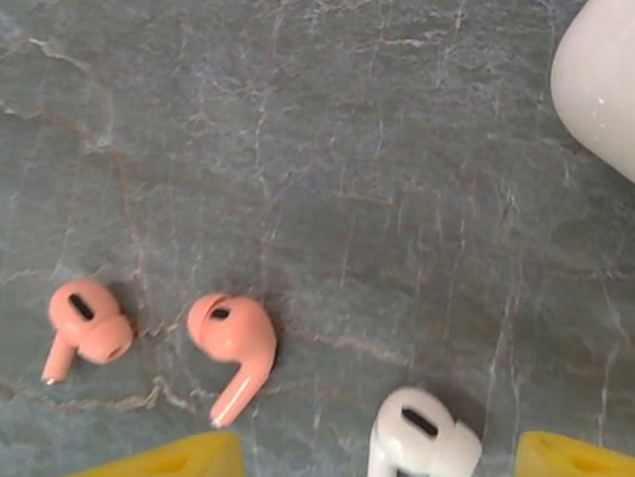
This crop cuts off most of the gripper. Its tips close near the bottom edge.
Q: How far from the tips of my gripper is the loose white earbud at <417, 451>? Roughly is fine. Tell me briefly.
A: 3 cm away.
